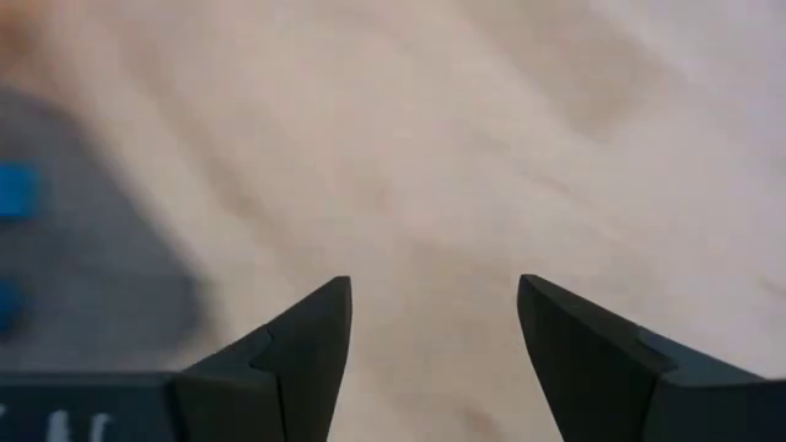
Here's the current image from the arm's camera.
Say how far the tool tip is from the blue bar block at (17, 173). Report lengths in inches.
10 inches.
